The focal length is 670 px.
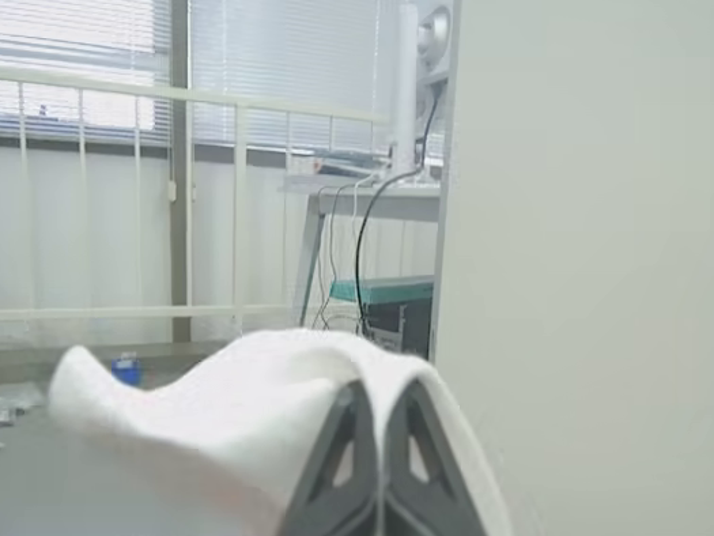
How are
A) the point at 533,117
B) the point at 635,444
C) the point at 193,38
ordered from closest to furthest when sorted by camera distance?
the point at 635,444, the point at 533,117, the point at 193,38

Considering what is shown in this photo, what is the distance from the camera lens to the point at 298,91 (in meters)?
2.444

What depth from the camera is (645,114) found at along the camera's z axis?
77.1 cm

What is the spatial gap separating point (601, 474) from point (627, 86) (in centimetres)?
46.7

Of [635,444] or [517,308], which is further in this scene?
[517,308]

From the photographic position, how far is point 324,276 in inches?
87.80

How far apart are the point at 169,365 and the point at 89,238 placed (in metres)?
0.517

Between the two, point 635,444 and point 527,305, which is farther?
point 527,305

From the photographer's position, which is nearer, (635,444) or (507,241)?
(635,444)

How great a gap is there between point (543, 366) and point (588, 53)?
0.404 meters

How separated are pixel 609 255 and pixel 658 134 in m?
0.147

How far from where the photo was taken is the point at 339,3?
245.0 centimetres

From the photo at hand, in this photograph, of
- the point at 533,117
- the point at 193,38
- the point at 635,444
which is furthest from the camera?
the point at 193,38

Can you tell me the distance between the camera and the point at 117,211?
2.381 meters

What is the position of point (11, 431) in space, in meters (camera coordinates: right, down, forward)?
(-0.971, 0.461, 1.868)

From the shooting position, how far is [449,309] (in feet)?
3.648

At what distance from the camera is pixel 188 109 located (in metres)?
2.372

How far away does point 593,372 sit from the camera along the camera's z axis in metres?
0.830

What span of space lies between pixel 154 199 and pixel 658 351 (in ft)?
6.565

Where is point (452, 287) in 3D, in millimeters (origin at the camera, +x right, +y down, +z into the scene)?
(156, 34, 1103)

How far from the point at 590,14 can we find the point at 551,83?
9.5 centimetres

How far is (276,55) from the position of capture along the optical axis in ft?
7.884

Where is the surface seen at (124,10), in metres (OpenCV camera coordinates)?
(-0.732, -0.807, 2.226)
